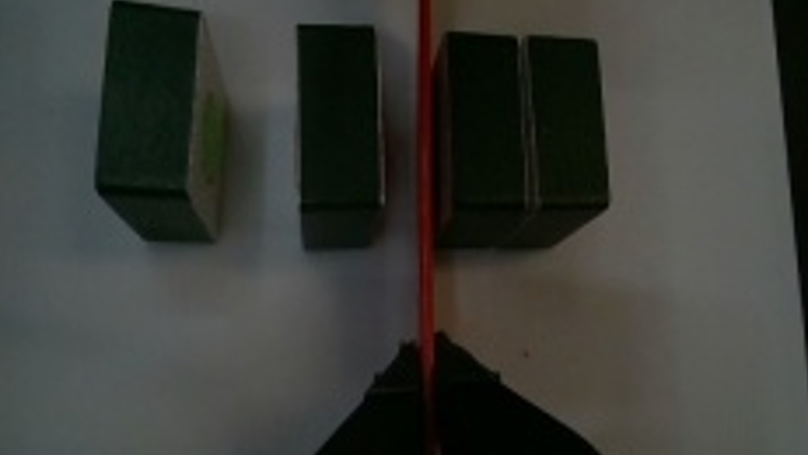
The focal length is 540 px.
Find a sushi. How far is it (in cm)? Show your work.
Position in the image: (351, 127)
Edges: (299, 138), (383, 138)
Span in pixels = 383 - 299 = 84 px
Actual span ≈ 1.7 cm
Distance from the camera = focal length · actual span / span in pixels = 540 · 1.7 / 84 = 10.9 cm
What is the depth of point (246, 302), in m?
0.138
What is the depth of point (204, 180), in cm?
11.9
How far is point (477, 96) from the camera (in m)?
0.119
